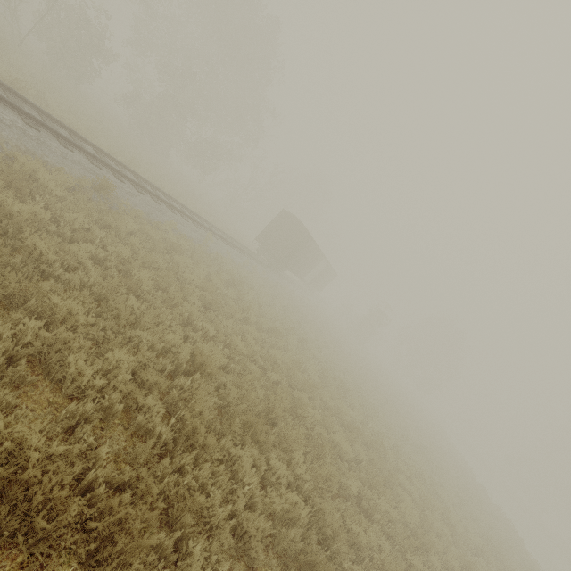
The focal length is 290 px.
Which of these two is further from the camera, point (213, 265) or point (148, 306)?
point (213, 265)

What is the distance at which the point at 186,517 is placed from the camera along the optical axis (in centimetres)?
349

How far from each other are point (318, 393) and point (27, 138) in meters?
11.8

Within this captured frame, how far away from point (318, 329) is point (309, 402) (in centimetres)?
1303

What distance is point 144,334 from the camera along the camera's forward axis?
17.9 feet

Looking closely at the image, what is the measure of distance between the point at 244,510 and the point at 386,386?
2634 cm

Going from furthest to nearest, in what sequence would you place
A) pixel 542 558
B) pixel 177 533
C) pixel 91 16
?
pixel 91 16, pixel 542 558, pixel 177 533

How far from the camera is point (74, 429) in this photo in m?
3.50

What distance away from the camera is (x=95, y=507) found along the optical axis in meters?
2.88

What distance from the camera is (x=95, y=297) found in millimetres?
5629

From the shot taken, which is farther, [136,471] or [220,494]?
[220,494]

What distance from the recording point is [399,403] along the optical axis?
2502 cm

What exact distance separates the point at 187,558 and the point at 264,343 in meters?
7.61

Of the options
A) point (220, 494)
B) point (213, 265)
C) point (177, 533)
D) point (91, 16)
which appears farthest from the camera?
point (91, 16)

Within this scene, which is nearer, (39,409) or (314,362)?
(39,409)

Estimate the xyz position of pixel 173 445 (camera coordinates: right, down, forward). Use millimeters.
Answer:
(-1635, 2338, 4168)

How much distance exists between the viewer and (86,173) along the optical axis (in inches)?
364

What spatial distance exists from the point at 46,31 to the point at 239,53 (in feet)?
47.1

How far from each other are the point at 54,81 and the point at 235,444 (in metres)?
22.8

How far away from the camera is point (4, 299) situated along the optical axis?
4.00 meters

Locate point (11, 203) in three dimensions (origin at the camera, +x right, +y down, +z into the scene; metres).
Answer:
(-4.78, -1.42, 4.97)
